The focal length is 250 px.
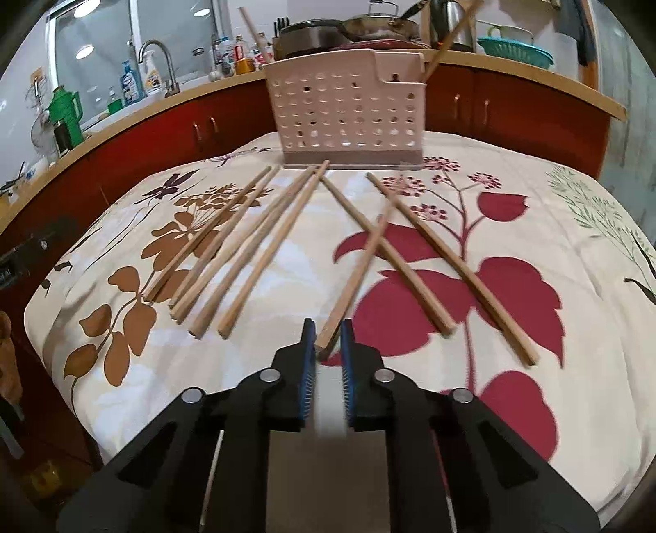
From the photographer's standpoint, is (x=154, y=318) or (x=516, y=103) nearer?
(x=154, y=318)

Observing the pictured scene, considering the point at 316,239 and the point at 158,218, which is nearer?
the point at 316,239

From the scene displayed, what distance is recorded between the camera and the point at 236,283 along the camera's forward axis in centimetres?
17.0

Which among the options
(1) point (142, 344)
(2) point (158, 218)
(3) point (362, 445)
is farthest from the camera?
(2) point (158, 218)

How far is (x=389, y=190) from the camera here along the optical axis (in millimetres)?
236

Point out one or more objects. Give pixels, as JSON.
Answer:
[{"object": "flowered cloth", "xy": [574, 230]}]

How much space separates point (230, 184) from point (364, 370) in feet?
1.015

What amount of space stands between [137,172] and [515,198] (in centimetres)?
90.4

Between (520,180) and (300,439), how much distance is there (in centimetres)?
35.3

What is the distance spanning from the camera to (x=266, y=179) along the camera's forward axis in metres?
0.298

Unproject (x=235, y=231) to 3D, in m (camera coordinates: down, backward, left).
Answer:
(-0.031, -0.222, 0.086)

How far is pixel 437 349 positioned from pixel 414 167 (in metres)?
0.229

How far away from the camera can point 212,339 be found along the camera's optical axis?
0.137 meters

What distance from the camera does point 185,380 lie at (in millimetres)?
116

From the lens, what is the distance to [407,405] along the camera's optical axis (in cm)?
6.3

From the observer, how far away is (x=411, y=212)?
200 millimetres

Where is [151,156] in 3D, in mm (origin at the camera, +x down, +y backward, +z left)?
(-339, -592, 555)

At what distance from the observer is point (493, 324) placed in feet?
0.393
